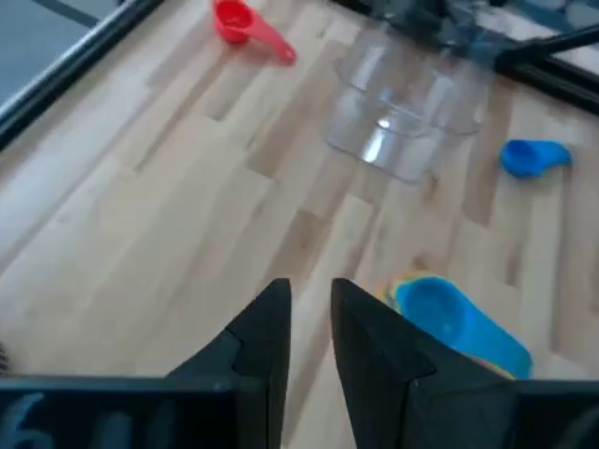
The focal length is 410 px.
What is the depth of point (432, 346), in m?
0.069
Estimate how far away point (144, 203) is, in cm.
43.8
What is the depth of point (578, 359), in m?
0.435
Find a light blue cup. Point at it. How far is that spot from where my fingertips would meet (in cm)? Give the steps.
Where the fingertips would meet: pixel (315, 298), depth ~ 11.0 cm
Light blue cup: pixel (434, 306), depth ~ 37.3 cm
Forward = object depth - fingertip depth = 37.3 - 11.0 = 26.3 cm
Right of the fingertips ~ 13.5 cm
Down from the fingertips ~ 5.3 cm
Distance = sqrt(forward**2 + right**2 + down**2) = sqrt(26.3**2 + 13.5**2 + 5.3**2) = 30.0 cm
